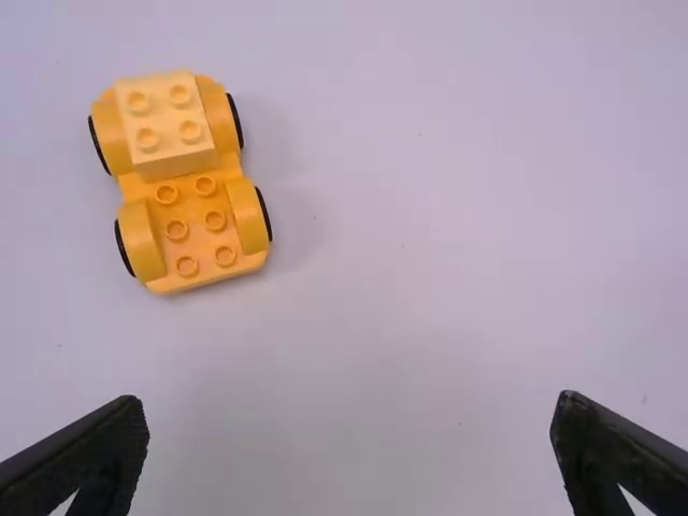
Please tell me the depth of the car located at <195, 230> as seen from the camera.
About 0.177 meters.
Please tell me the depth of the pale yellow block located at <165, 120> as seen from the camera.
About 0.165 meters.
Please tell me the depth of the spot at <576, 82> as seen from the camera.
About 0.271 meters.
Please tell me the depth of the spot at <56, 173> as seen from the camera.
About 0.190 meters.
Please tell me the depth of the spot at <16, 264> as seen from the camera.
About 0.179 meters.
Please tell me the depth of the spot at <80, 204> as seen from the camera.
About 0.190 meters.
